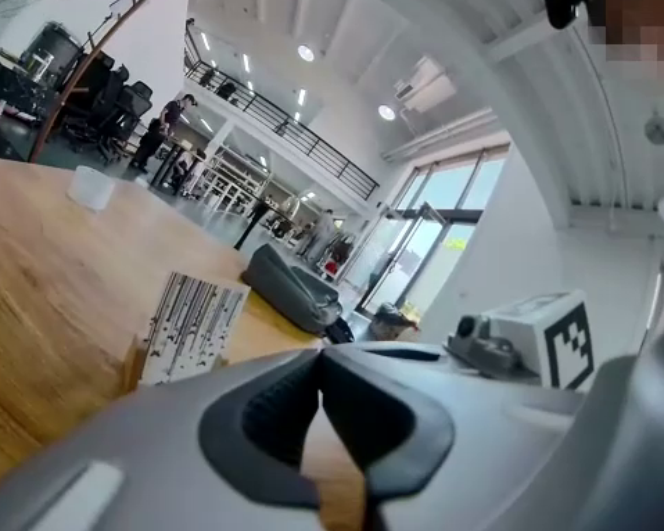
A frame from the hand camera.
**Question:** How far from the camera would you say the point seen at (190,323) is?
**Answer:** Around 0.18 m.

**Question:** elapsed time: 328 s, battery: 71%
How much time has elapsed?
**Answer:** The elapsed time is 328 seconds.

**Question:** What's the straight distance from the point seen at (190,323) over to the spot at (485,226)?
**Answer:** Around 3.58 m.

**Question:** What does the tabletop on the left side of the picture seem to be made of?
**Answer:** It seems to be made of wood.

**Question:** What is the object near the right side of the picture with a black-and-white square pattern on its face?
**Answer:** It is a white box with a square black-and-white marker on it.

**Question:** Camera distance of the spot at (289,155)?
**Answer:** Around 5.16 m.

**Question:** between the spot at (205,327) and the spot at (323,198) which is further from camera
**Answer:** The spot at (323,198).

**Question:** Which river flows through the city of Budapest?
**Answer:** The Danube

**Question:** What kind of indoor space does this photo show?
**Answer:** A large open workshop or office

